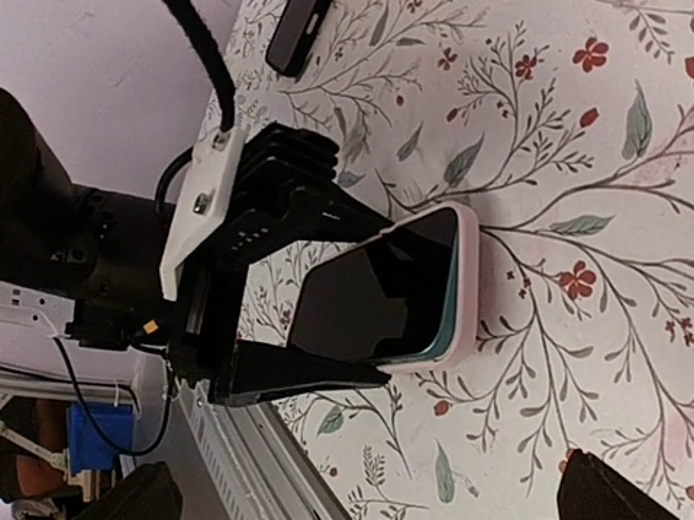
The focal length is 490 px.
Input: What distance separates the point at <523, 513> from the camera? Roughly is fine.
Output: 7 inches.
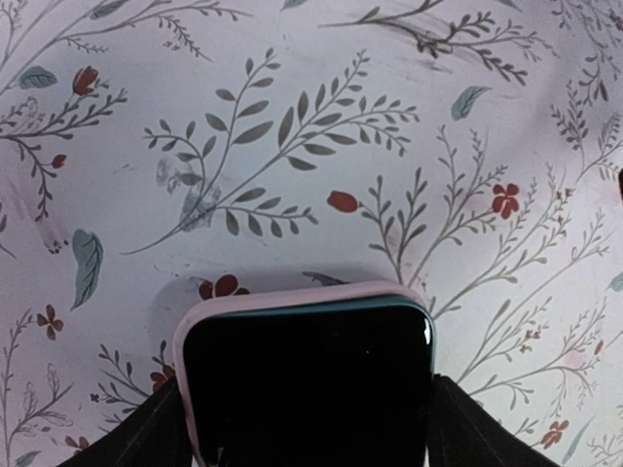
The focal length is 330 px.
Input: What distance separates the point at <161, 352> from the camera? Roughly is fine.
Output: 4 inches.
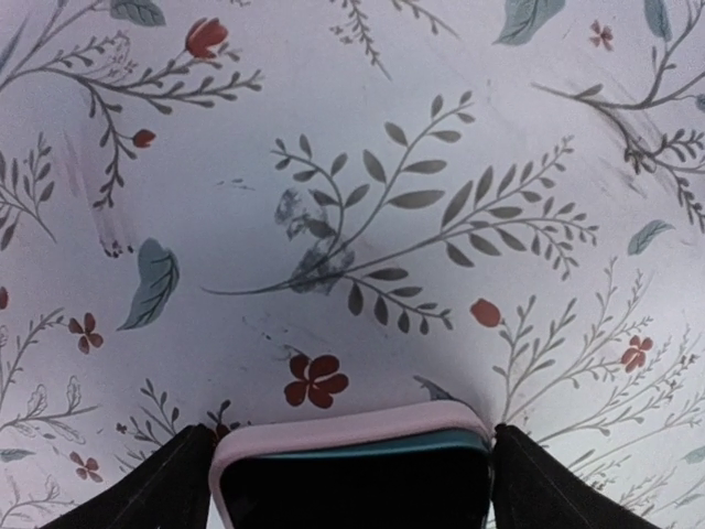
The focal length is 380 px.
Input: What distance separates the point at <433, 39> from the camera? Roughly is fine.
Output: 3 inches.
